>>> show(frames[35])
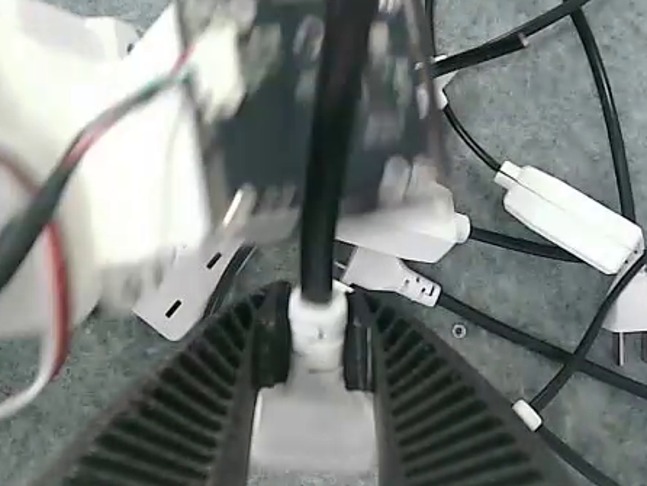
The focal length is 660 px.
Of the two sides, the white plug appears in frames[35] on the right.
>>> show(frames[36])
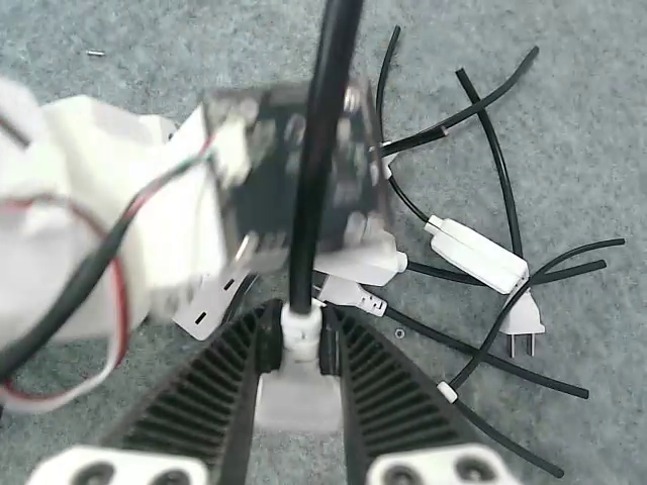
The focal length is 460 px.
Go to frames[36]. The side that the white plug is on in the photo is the right.
